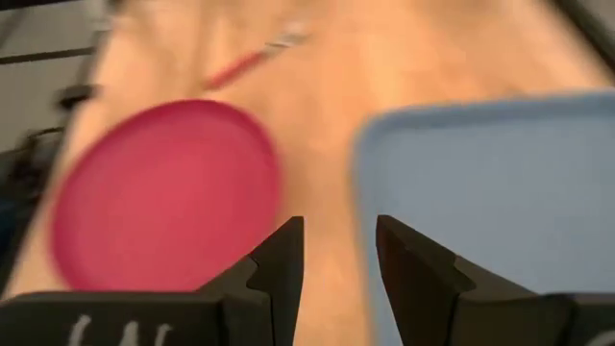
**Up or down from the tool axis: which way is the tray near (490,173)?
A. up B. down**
B

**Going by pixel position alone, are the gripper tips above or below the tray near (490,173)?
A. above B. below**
B

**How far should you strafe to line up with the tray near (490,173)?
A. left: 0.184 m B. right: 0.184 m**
B

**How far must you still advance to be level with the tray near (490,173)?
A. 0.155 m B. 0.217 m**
B

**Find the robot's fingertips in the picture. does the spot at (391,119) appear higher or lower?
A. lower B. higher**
B

